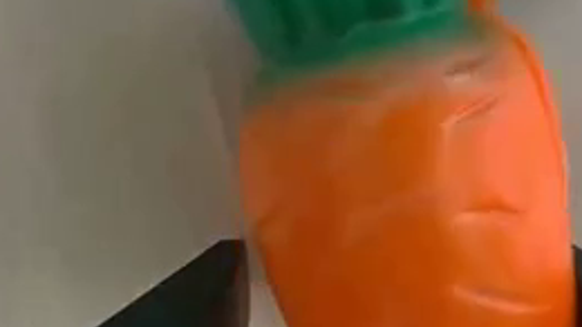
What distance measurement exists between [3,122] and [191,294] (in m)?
0.042

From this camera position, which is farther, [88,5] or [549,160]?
[88,5]

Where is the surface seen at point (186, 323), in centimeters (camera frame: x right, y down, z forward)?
(-1.1, 1.7, 7.8)

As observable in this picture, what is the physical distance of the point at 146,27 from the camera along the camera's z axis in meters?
0.105

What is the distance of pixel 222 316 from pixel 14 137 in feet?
0.144

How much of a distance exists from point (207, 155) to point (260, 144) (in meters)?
0.026

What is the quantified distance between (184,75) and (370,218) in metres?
0.042

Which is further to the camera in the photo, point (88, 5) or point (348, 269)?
point (88, 5)

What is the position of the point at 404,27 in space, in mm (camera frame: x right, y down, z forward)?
(12, -15, 78)

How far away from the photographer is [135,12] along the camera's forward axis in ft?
0.344

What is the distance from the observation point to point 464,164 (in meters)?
0.075

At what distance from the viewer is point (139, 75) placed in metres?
0.106

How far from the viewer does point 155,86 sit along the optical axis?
106 millimetres

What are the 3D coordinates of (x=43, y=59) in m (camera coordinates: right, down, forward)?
(-0.035, -0.015, 0.106)

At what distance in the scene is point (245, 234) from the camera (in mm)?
111

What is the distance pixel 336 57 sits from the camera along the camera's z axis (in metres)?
0.079

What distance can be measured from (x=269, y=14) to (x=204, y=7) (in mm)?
23

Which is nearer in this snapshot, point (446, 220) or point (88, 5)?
point (446, 220)

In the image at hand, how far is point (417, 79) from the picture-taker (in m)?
0.075

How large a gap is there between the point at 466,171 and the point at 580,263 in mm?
31

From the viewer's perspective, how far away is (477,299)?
7.7 cm
